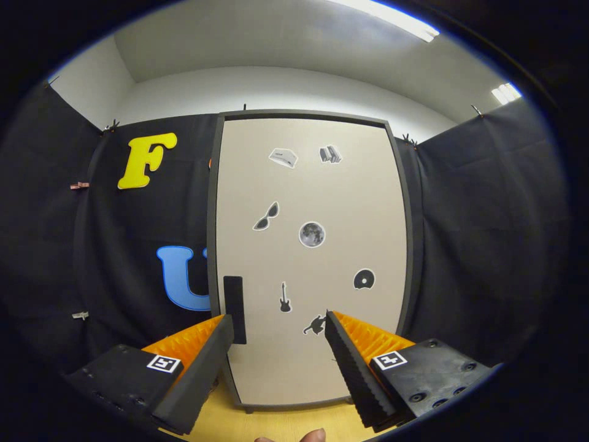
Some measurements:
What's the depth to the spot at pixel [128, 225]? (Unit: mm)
~638 millimetres

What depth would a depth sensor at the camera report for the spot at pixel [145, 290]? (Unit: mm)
~607 millimetres

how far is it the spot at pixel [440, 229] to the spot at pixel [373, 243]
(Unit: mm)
~880 millimetres

